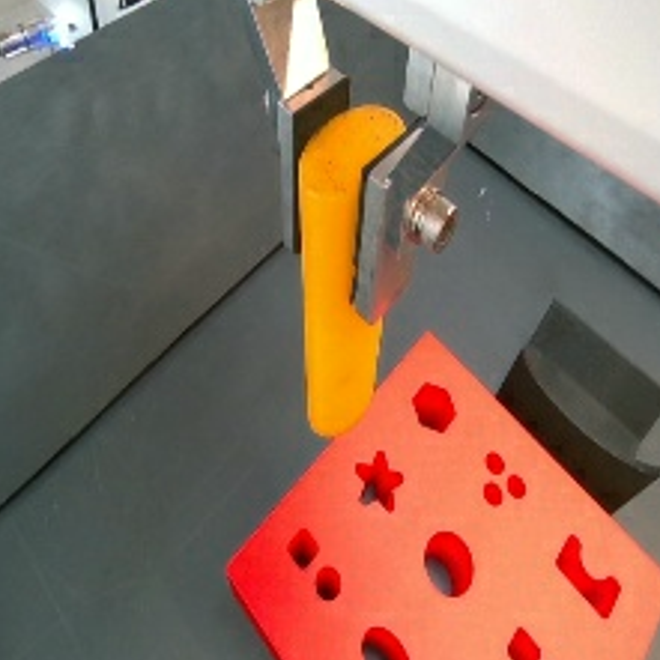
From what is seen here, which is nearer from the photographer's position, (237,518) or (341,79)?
(341,79)

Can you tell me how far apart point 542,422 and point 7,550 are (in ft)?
1.459

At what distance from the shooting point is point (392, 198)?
11.6 cm

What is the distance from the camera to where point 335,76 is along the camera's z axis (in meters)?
0.144

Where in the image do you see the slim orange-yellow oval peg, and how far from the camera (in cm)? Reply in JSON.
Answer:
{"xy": [338, 282], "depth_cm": 15.1}

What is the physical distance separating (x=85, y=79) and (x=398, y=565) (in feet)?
1.260

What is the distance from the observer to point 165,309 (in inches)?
17.15

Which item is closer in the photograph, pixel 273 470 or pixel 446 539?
pixel 446 539

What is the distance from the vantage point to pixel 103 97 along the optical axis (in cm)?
39.6

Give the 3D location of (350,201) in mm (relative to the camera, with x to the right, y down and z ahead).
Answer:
(6, -27, 132)

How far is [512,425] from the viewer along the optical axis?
1.255ft

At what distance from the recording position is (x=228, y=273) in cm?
47.4

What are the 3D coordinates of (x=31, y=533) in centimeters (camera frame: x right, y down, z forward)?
(-24.0, 12.2, 36.0)

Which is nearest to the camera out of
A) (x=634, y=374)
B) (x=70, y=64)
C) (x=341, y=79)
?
(x=341, y=79)

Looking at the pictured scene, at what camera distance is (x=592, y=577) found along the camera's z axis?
0.334 metres

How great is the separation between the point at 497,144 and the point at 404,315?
23.8 cm

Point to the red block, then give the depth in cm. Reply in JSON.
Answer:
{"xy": [455, 553], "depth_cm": 35.0}

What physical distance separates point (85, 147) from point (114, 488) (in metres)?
0.217

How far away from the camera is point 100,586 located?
34.8cm
